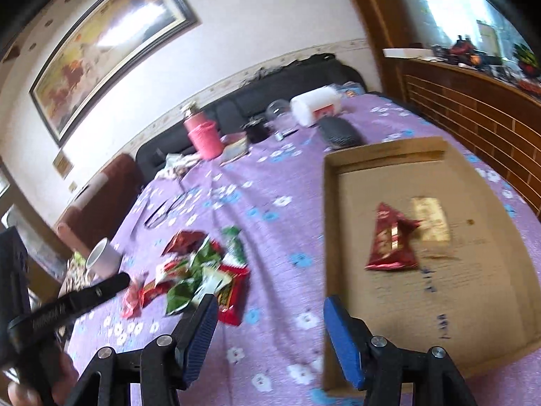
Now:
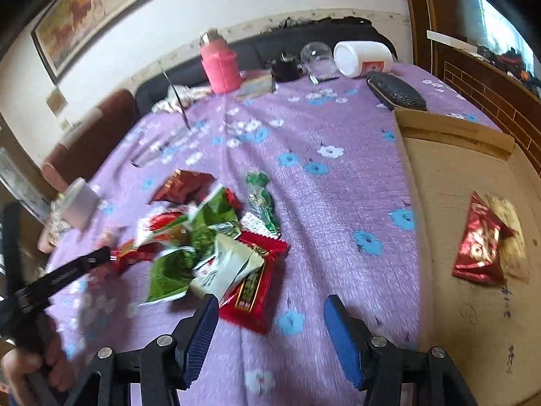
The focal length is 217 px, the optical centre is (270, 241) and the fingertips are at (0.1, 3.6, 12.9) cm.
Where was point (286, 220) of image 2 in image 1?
[250, 254]
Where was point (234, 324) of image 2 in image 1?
[220, 322]
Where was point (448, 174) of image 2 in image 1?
[370, 194]
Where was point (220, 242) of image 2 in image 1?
[206, 270]
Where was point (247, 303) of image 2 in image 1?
[223, 306]
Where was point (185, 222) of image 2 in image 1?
[187, 263]
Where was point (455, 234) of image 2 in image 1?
[369, 238]
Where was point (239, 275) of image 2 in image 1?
[217, 289]
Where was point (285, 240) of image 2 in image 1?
[248, 267]
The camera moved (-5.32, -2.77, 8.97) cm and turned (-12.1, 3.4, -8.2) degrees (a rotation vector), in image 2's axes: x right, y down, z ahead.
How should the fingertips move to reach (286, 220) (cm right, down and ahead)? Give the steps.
Same point in image 1: (250, 254)
Lens distortion: small
Corrected for the turn = (250, 254) rotated by (12.1, -3.4, 8.2) degrees = (238, 204)
Shift in x = 238 - 286 = -48 px
Pixels from centre = 238 - 270 = -32 px
Depth = (focal length · move right - pixels from centre · move ahead) / shift = (217 · (-5.32) - (-32) · 8.97) / (-48) = (-1154.44 - (-287.04)) / (-48) = -867.4 / (-48) = 18.1 cm
Right of the camera = (x - centre x) · depth / focal length = (286 - 270) · 18.1 / 217 = 1.3 cm
Down from the camera = (y - centre y) · depth / focal length = (220 - 241) · 18.1 / 217 = -1.8 cm
Offset = (right, down, depth) - fingertips = (1.3, -1.8, 18.1) - (0.1, 3.6, 12.9) = (1.2, -5.4, 5.2) cm
Is that point where the fingertips would close? no
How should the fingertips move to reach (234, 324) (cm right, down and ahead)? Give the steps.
Same point in image 1: (220, 322)
Lens distortion: small
Corrected for the turn = (220, 322) rotated by (12.1, -3.4, 8.2) degrees = (202, 266)
Shift in y = 266 - 324 = -58 px
Pixels from centre = 266 - 241 = 25 px
Depth = (focal length · move down - pixels from centre · move ahead) / shift = (217 · (-2.77) - 25 · 8.97) / (-58) = (-601.09 - 224.25) / (-58) = -825.34 / (-58) = 14.2 cm
Right of the camera ≈ -2.5 cm
Down from the camera ≈ 5.8 cm
Offset = (right, down, depth) - fingertips = (-2.5, 5.8, 14.2) - (0.1, 3.6, 12.9) = (-2.6, 2.2, 1.3) cm
Is that point where the fingertips would close? no
